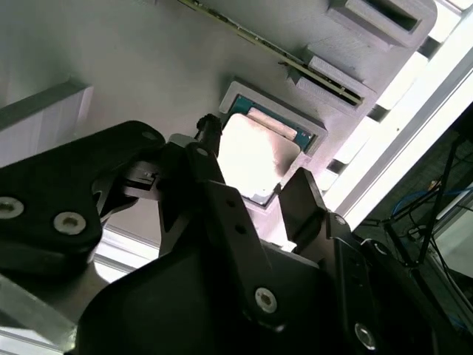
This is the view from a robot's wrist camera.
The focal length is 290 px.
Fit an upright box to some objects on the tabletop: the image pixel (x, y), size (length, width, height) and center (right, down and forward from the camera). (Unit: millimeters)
gray rectangular block: [369, 97]; [51, 17, 29]; [51, -44, 146] mm

